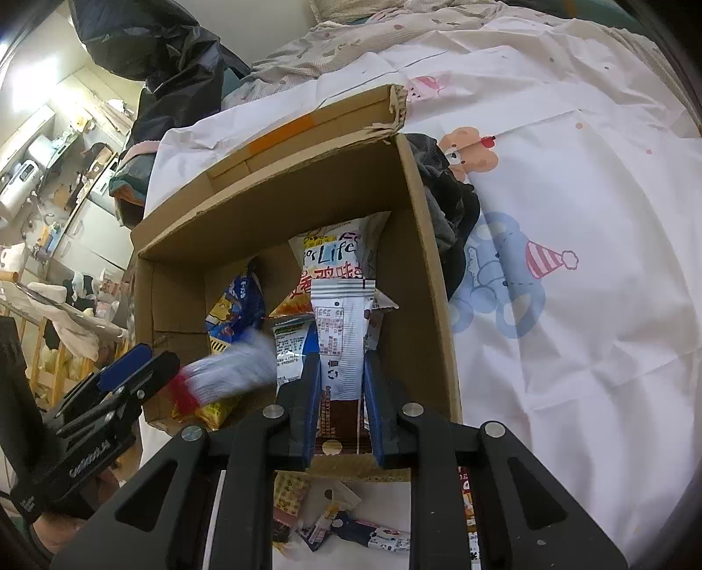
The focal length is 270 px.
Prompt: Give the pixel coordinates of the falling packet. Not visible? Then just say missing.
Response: (237, 373)

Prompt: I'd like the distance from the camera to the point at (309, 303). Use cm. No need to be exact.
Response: roughly 19 cm

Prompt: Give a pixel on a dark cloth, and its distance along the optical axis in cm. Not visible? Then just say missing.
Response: (448, 197), 23 cm

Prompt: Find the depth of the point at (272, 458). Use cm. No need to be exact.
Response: roughly 6 cm

